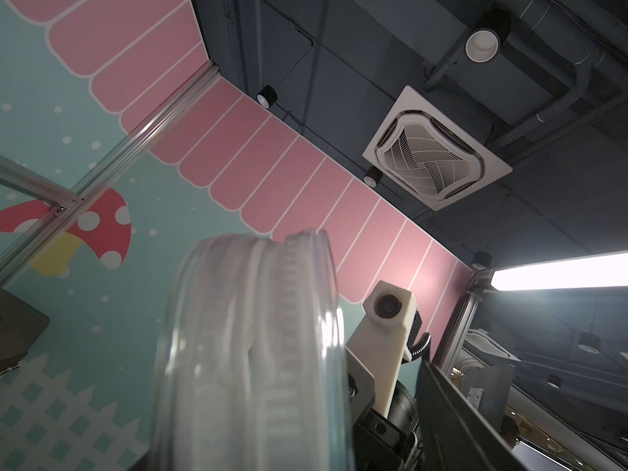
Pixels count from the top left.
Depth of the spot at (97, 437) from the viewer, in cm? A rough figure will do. It's about 60 cm away.
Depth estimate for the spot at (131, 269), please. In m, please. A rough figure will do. That's 0.68 m.
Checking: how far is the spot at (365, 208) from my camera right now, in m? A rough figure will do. Close to 0.80 m.
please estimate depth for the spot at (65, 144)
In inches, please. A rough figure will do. That's 23 in.
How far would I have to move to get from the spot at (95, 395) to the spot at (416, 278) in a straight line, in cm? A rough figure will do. The distance is about 83 cm.
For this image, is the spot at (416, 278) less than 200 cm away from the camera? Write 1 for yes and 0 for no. 1
